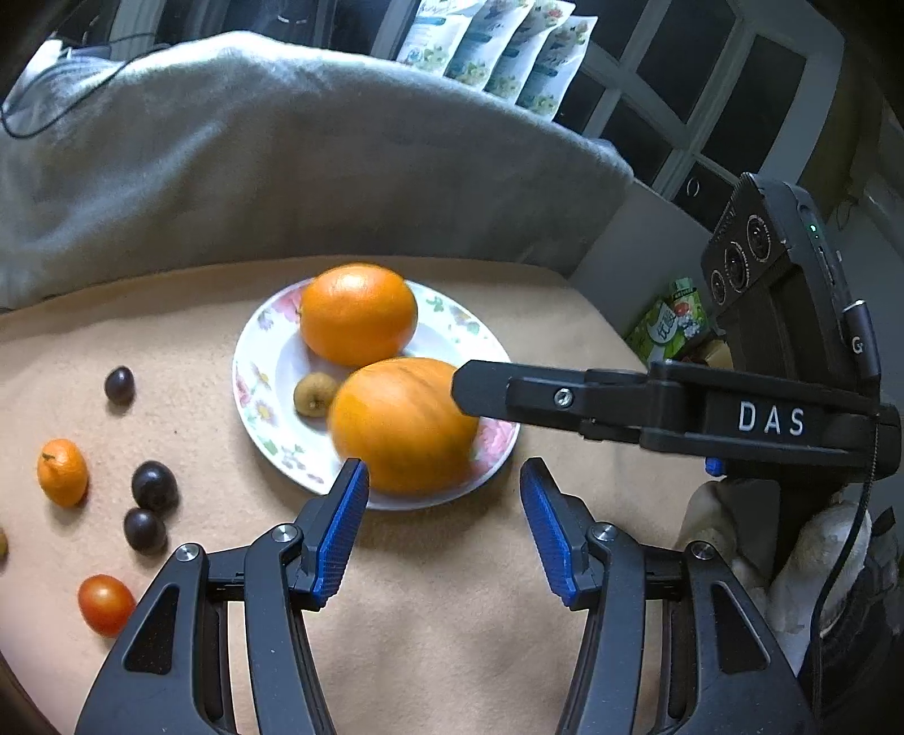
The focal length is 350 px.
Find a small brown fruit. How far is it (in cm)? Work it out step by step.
Position in the image: (312, 394)
Edge pixels: (303, 418), (323, 372)
Span in pixels = √((323 − 303)² + (418 − 372)²) = 50 px
Actual span ≈ 2.8 cm
Depth = focal length × actual span / span in pixels = 350 × 2.8 / 50 = 19.6 cm
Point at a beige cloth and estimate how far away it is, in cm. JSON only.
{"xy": [452, 622], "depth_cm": 14.1}
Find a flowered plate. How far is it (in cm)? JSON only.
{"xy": [248, 362], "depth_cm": 17.4}
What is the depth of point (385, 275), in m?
0.20
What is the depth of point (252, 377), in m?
0.17
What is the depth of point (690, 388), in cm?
6.1
